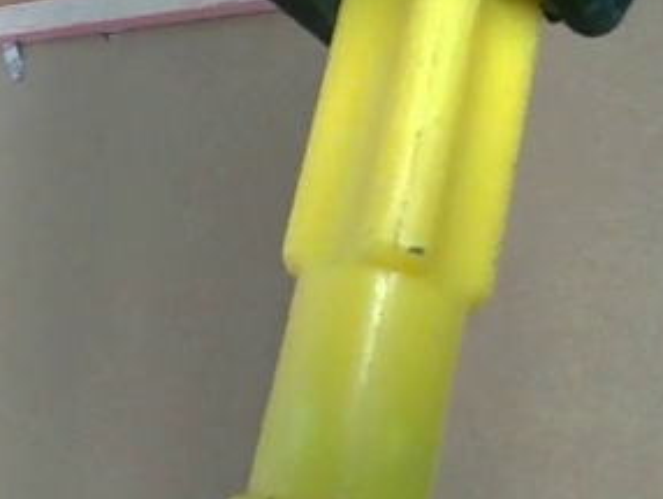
Which object lies further away from the lens, the spot at pixel [19, 172] or the handle @ [392, 340]?
spot at pixel [19, 172]
Which object lies further away from the lens, the spot at pixel [38, 281] or the spot at pixel [439, 261]?
spot at pixel [38, 281]
Which object lies further away from the lens, the brown backing panel @ [45, 386] or the spot at pixel [522, 158]?
brown backing panel @ [45, 386]
